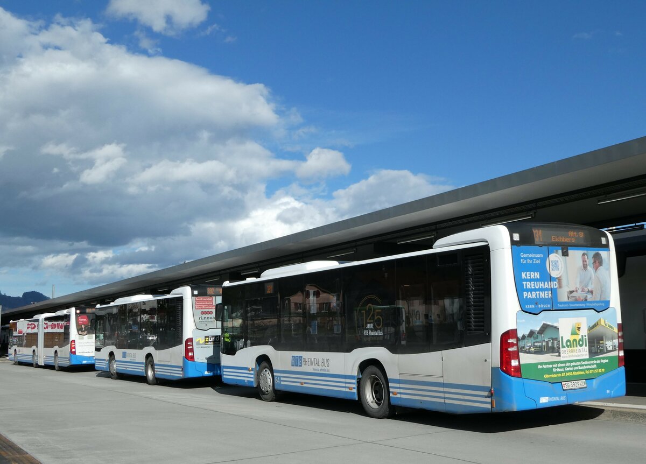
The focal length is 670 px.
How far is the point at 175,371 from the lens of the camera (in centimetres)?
2003

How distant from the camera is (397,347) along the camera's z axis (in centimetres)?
1150

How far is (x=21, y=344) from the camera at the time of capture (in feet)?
140

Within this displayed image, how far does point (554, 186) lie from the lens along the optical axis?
13805mm

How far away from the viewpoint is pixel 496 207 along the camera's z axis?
1631 cm

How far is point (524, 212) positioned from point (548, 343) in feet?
23.8

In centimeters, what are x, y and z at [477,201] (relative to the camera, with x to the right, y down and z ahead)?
(357, -71, 1540)

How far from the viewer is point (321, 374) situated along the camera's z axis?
534 inches

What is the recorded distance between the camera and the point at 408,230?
2005 centimetres

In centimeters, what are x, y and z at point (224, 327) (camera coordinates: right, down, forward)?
(-266, 256, 1795)

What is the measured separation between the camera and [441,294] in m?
10.5

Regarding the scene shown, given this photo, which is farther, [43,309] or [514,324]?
[43,309]

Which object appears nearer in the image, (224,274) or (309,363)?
(309,363)

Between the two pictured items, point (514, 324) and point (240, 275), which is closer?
point (514, 324)

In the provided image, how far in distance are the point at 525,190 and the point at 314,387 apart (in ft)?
20.0

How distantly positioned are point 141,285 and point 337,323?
1237 inches

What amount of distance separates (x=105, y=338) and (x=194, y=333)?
8.54m

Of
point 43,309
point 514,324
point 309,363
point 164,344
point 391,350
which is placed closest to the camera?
point 514,324

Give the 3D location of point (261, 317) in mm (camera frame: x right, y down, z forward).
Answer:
(-1490, 2063, 16141)

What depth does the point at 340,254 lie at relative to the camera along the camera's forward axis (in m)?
25.1

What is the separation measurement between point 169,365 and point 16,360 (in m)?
28.6

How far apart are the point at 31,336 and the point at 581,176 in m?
35.8

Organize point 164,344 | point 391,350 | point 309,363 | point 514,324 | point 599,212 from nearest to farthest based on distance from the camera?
point 514,324 → point 391,350 → point 309,363 → point 599,212 → point 164,344
